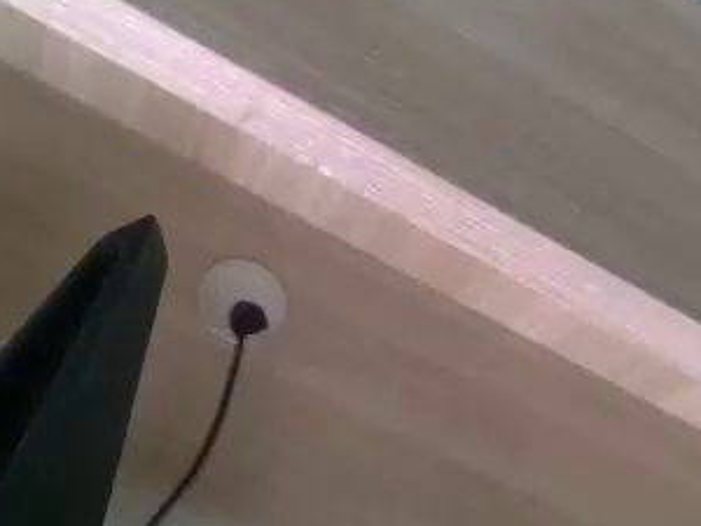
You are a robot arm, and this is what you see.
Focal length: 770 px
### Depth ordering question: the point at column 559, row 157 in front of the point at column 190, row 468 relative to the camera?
Yes.

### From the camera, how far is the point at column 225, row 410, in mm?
440

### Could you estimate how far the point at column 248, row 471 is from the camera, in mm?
431

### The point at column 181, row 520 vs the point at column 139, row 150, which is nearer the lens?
point at column 181, row 520

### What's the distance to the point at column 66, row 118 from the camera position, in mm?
484

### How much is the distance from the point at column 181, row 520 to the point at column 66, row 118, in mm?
255

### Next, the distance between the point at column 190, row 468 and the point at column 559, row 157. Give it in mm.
291

